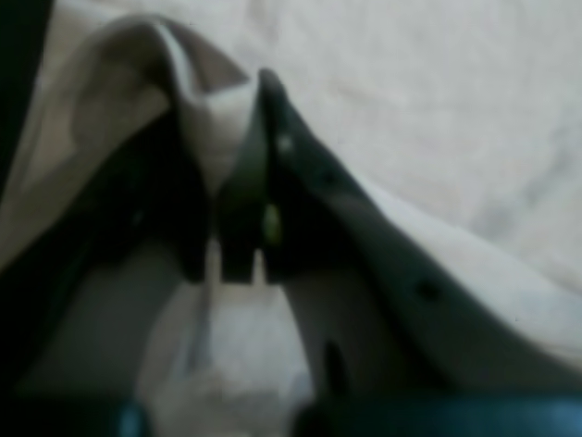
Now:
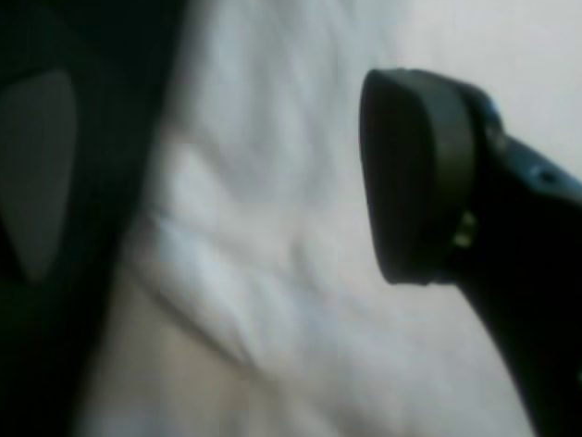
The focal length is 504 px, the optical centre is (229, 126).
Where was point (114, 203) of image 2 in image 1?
out of view
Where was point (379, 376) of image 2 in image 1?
[365, 182]
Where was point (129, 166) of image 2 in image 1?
out of view
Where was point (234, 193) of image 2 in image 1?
out of view
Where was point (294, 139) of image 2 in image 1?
out of view
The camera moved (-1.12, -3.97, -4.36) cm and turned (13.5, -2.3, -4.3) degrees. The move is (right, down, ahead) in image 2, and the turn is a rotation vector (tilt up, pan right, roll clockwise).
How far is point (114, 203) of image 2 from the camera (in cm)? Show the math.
Match in image 1: out of view, so can't triangulate
Depth ≈ 20.1 cm
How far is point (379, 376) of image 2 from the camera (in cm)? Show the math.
Match in image 1: (365, 182)
Lens distortion: small
With the camera's turn undone = (365, 182) rotated by (-13.5, 2.3, 4.3) degrees = (386, 321)
Shift in y = 321 - 376 = -55 px
Pixels from centre = 321 - 126 = 195 px
Depth = (focal length × move down - pixels from centre × move ahead) / shift = (504 × (-3.97) - 195 × (-4.36)) / (-55) = (-2000.88 - (-850.2)) / (-55) = -1150.68 / (-55) = 20.9 cm
